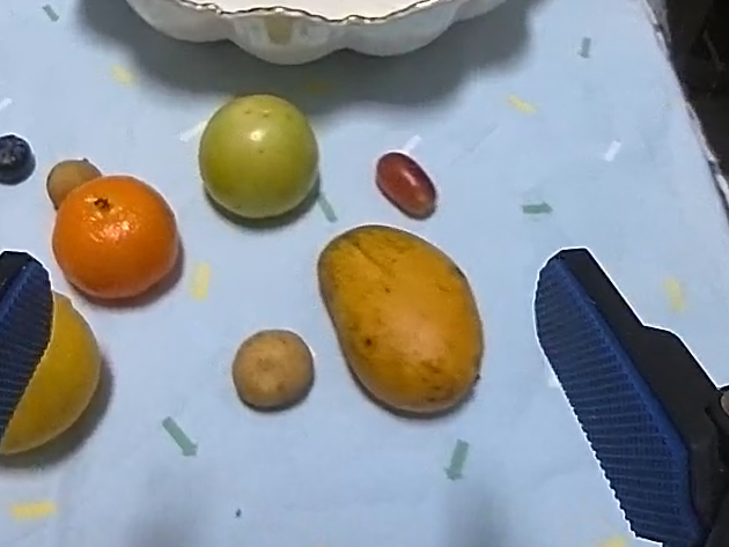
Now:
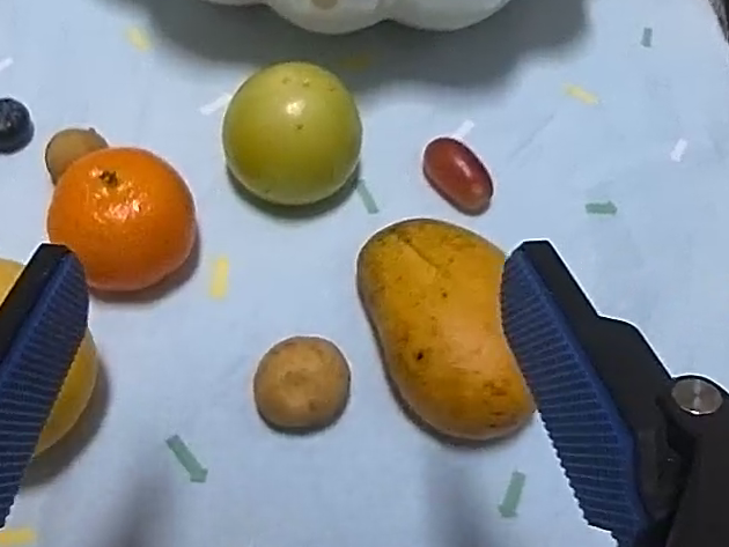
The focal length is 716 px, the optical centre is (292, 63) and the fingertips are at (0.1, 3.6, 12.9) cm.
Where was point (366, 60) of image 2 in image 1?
[324, 86]
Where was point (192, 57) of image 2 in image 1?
[170, 89]
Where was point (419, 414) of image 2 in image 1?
[373, 392]
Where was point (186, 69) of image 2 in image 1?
[166, 100]
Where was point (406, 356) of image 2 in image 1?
[357, 343]
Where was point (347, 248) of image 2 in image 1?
[309, 252]
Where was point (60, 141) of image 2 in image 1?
[59, 172]
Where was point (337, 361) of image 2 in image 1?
[300, 349]
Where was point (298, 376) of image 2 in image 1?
[268, 362]
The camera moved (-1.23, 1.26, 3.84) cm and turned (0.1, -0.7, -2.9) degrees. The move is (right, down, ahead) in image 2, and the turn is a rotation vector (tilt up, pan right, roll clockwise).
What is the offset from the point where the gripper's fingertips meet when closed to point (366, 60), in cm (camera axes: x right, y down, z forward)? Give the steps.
In image 1: (324, 86)
Lens distortion: small
Corrected for the turn = (324, 86) rotated by (-0.1, 0.7, 2.9) degrees = (332, 89)
Parallax in x = 332 − 366 = -34 px
Pixels from centre = 332 − 292 = 40 px
Depth = (focal length × move right − pixels from centre × move ahead) / parallax = (716 × (-1.23) − 40 × 3.84) / (-34) = (-880.68 − 153.6) / (-34) = -1034.28 / (-34) = 30.4 cm
Right of the camera = (x − centre x) × depth / focal length = (366 − 292) × 30.4 / 716 = 3.1 cm
Down from the camera = (y − centre y) × depth / focal length = (60 − 63) × 30.4 / 716 = -0.1 cm
Offset = (right, down, depth) − fingertips = (3.1, -0.1, 30.4) − (0.1, 3.6, 12.9) = (3.0, -3.7, 17.5) cm
Between the fingers? no
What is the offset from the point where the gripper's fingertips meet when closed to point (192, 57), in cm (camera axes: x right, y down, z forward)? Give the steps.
In image 1: (170, 89)
Lens distortion: small
Corrected for the turn = (170, 89) rotated by (-0.1, 0.7, 2.9) degrees = (178, 84)
Parallax in y = 84 − 57 = 27 px
Pixels from centre = 84 − 63 = 21 px
Depth = (focal length × move down − pixels from centre × move ahead) / parallax = (716 × 1.26 − 21 × 3.84) / 27 = (902.16 − 80.64) / 27 = 821.52 / 27 = 30.4 cm
Right of the camera = (x − centre x) × depth / focal length = (192 − 292) × 30.4 / 716 = -4.2 cm
Down from the camera = (y − centre y) × depth / focal length = (57 − 63) × 30.4 / 716 = -0.3 cm
Offset = (right, down, depth) − fingertips = (-4.2, -0.3, 30.4) − (0.1, 3.6, 12.9) = (-4.3, -3.9, 17.5) cm
Between the fingers? no
